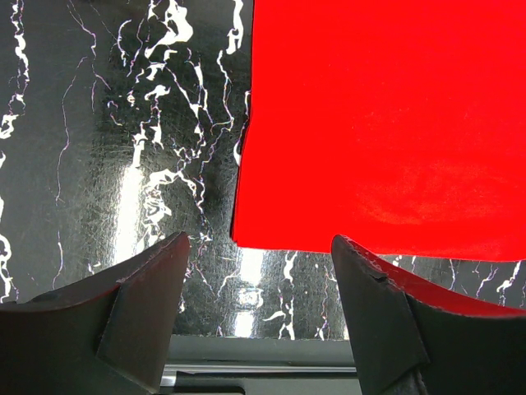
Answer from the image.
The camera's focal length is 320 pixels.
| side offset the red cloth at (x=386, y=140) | Right by 5 inches. |
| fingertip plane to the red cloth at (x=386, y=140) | 7 inches. |
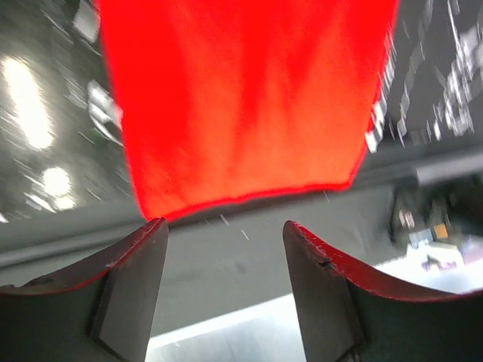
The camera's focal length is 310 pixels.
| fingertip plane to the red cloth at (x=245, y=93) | 5 inches. |
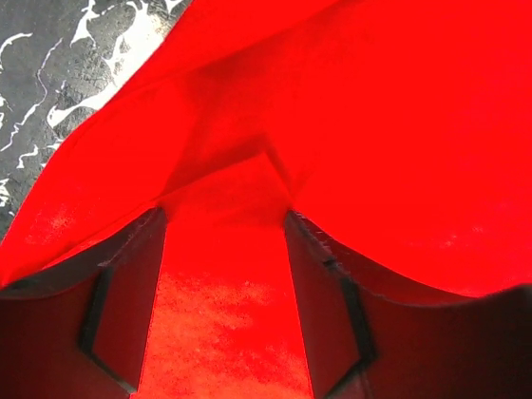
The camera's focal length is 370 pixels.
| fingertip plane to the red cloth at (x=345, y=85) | 1 inch. |
